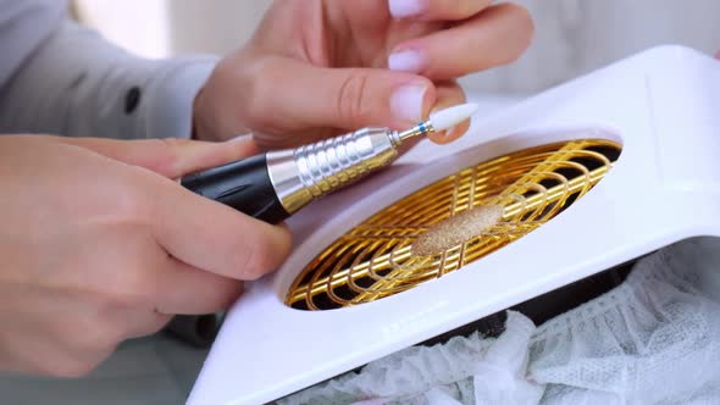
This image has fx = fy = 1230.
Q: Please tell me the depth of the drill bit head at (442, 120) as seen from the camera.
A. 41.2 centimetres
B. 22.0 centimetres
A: A. 41.2 centimetres
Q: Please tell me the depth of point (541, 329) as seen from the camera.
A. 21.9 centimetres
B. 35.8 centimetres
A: B. 35.8 centimetres
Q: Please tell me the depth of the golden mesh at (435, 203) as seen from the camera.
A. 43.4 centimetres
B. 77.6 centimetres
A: A. 43.4 centimetres
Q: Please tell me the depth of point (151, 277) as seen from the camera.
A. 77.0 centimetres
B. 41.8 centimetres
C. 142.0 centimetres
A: B. 41.8 centimetres
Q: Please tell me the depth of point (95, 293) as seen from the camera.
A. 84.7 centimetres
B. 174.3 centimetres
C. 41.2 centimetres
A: C. 41.2 centimetres
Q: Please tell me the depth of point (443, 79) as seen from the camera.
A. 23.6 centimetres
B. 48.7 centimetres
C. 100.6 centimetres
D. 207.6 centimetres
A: B. 48.7 centimetres
